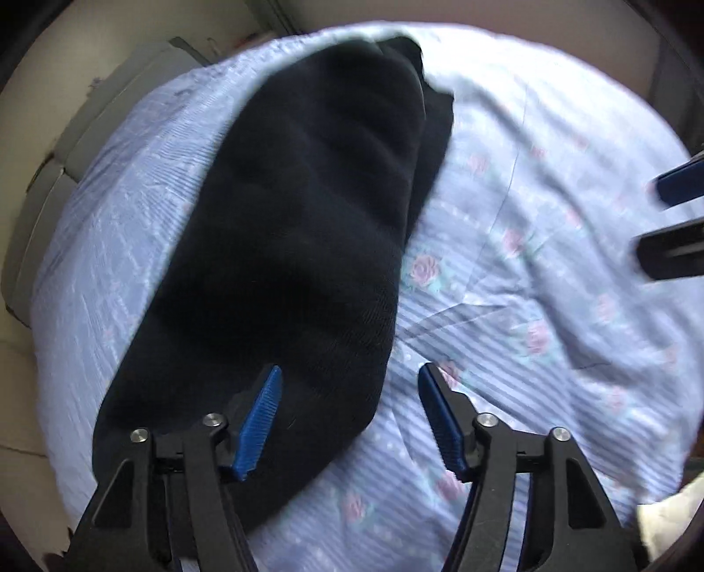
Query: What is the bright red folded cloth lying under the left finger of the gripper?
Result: The cloth there is black, not red, and it looks like a folded piece of fabric or clothing.
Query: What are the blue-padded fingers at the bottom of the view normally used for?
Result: Gripping and picking up objects
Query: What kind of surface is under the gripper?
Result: It is a surface covered with a wrinkled, patterned fabric sheet.
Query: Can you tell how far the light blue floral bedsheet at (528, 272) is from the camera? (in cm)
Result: 13.3 cm
